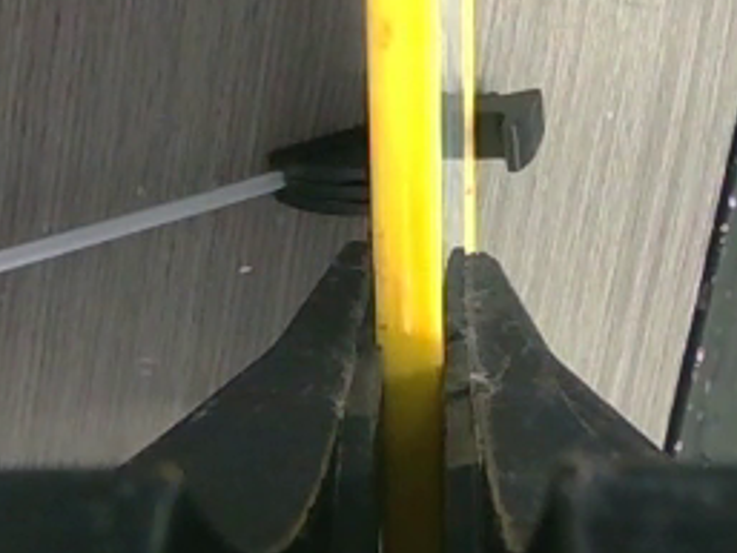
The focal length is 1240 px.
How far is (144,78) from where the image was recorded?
287mm

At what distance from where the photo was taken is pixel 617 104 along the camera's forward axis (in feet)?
1.21

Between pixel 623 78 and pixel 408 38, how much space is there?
28.7 centimetres

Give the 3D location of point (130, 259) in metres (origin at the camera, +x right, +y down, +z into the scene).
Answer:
(-0.056, -0.005, 0.300)

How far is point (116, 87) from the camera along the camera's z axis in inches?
11.16

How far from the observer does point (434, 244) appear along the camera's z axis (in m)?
0.10

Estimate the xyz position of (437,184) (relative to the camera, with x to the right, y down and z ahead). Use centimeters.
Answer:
(0.6, -0.8, 10.1)

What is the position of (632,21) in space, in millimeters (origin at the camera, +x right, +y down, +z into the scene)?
(80, -77, 363)

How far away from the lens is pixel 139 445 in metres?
0.32

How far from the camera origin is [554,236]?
1.217 feet

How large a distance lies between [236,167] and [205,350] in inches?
1.87

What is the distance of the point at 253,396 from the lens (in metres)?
0.10

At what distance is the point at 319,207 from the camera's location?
12.58 inches

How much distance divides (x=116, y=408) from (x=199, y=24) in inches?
3.76

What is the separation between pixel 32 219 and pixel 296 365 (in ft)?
0.63

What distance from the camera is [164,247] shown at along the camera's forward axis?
0.994ft
